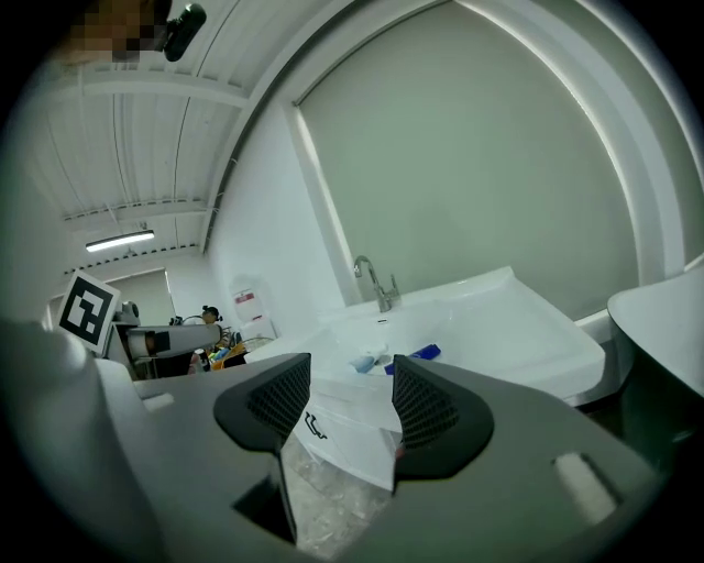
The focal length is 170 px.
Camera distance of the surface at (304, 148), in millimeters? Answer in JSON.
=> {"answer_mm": 962}
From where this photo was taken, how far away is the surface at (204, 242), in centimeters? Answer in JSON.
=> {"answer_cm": 290.2}
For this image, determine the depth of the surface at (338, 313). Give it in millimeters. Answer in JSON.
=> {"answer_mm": 896}
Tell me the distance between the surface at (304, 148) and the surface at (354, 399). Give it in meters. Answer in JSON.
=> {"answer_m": 1.360}
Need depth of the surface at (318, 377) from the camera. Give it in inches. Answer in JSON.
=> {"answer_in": 12.8}
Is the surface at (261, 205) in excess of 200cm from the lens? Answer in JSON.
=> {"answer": false}
